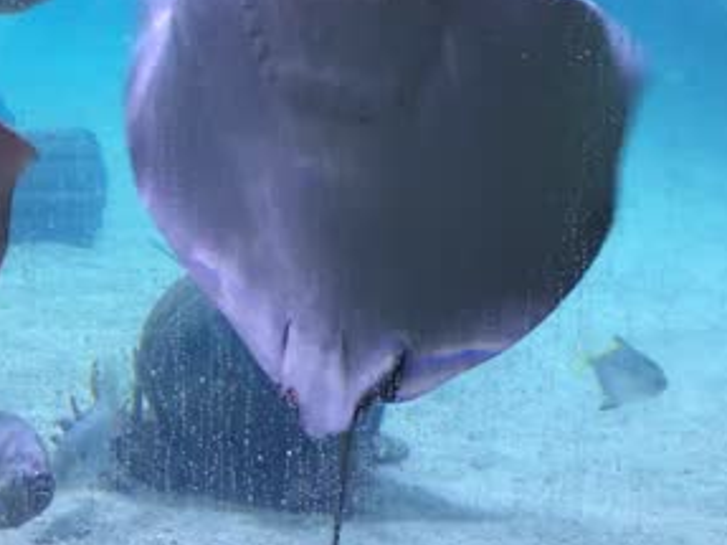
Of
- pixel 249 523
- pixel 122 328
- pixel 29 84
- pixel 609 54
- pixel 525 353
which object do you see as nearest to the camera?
pixel 609 54

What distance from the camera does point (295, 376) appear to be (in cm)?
265

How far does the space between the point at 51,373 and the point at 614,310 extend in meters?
9.37

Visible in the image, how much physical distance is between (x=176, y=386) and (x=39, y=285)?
7.16 metres

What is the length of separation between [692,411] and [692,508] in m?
3.10

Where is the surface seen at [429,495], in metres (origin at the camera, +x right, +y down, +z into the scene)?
(0.49, 1.69, 8.97)

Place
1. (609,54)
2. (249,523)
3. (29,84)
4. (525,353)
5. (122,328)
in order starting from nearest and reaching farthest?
(609,54) < (249,523) < (122,328) < (525,353) < (29,84)

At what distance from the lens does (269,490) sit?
26.3 feet

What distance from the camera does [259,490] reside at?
8009mm

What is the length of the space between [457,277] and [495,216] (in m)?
0.16

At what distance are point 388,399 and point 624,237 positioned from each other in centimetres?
2319

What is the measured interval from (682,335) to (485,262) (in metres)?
13.6

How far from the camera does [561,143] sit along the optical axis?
2.64 metres

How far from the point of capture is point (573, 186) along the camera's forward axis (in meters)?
2.65

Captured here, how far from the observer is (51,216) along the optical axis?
15.8 m

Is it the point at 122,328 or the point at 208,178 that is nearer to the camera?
the point at 208,178

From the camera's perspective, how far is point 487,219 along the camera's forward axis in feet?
8.74

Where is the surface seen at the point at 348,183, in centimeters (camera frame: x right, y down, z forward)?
(-4, -20, 263)

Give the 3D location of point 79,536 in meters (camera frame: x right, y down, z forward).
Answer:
(-1.82, 1.70, 7.32)

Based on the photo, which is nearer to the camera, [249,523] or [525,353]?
[249,523]

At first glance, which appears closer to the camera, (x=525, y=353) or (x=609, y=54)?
(x=609, y=54)

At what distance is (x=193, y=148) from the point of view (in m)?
2.68

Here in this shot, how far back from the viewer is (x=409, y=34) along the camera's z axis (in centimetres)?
251
